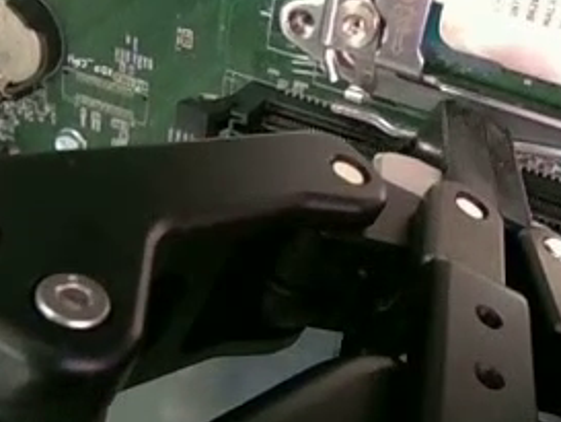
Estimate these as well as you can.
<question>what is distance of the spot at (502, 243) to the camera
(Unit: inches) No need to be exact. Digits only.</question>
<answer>5</answer>
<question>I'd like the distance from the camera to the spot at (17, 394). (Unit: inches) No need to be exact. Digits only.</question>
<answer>3</answer>
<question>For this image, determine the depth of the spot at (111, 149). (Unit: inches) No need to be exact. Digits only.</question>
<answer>4</answer>
